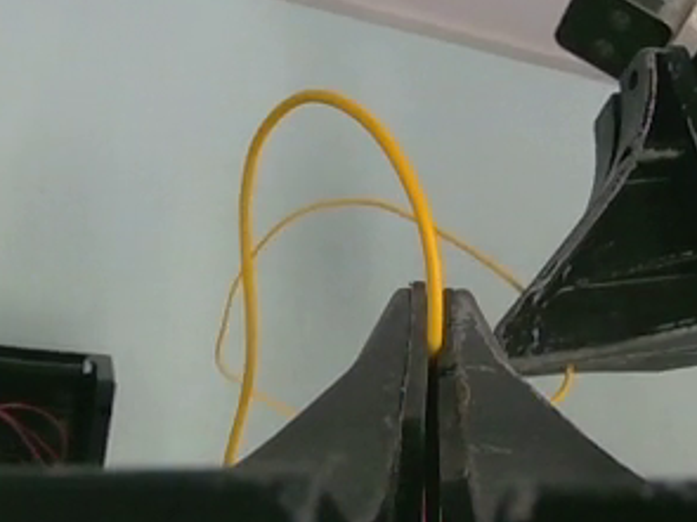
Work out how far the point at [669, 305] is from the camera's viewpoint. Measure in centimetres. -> 28.1
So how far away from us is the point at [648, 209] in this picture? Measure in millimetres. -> 293
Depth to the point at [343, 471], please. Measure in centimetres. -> 8.1
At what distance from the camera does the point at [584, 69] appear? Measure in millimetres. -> 920
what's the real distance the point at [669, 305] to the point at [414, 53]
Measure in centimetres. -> 60.5
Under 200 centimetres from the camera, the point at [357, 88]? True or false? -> true
